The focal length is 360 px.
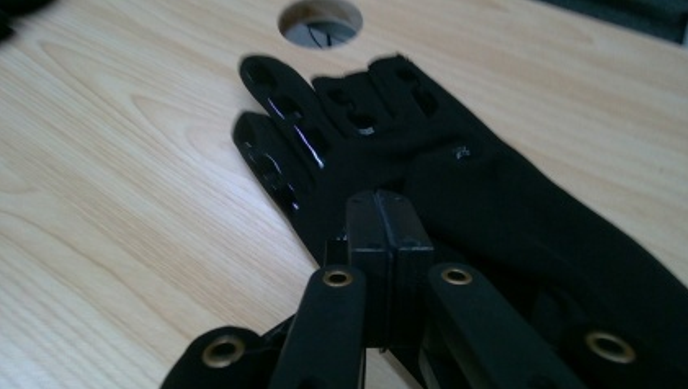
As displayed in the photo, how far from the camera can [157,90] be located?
184mm

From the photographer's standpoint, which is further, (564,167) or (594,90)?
(594,90)

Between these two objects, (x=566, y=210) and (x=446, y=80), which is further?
(x=446, y=80)

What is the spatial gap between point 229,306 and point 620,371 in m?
0.117

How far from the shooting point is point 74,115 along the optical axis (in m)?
0.176

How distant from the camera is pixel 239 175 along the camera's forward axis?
0.159m

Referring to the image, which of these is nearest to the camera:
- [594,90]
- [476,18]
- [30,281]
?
[30,281]

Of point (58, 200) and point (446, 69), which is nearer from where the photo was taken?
point (58, 200)

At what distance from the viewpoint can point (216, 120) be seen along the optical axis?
0.175 meters

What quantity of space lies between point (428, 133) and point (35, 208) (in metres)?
0.174

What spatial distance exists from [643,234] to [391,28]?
165mm

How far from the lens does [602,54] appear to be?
206 millimetres

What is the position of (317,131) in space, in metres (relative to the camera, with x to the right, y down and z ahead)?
(-0.011, -0.027, 0.155)

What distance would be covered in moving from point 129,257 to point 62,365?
40 mm

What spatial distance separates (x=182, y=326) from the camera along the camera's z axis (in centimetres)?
12.8

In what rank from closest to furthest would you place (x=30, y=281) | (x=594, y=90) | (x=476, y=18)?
(x=30, y=281) → (x=594, y=90) → (x=476, y=18)

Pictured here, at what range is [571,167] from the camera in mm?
167

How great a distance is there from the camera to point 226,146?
0.167 meters

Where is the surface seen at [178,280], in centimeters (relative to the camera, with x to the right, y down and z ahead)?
(-6.3, 3.3, 13.6)

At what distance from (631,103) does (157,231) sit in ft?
0.795

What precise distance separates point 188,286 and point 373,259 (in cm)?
9.2

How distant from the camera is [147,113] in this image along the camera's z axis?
177mm

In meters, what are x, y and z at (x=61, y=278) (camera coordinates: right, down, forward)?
(-0.109, 0.033, 0.136)
